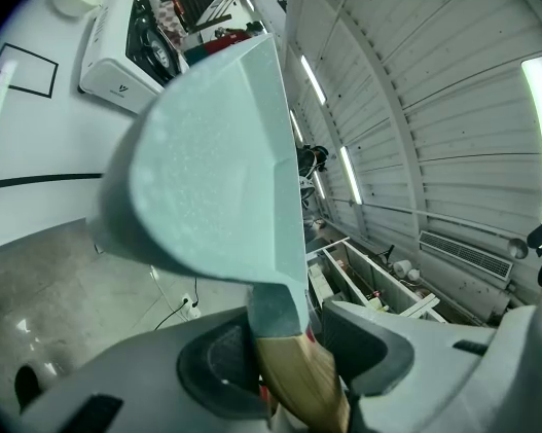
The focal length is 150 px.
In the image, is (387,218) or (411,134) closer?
(411,134)

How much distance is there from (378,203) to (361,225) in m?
0.874

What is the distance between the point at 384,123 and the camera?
1770mm

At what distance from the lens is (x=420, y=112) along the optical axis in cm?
112.4

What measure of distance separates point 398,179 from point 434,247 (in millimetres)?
1152

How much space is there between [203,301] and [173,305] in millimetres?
264

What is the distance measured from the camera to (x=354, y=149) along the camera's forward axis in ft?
9.271

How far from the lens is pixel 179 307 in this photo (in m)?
0.965

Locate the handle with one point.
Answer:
(297, 363)

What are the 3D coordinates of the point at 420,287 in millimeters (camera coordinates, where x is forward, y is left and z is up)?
(1128, -1591, -753)

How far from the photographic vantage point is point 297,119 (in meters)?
4.286

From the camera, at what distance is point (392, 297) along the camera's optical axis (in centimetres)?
130.7

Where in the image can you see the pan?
(219,163)

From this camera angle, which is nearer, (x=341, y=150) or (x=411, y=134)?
(x=411, y=134)

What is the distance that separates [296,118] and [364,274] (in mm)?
4521

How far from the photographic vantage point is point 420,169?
1433 mm

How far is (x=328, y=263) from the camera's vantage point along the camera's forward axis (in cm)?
242.5

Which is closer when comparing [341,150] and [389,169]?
[389,169]

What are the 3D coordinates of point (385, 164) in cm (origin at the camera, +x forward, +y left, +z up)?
(209.2, -182.4, 89.8)
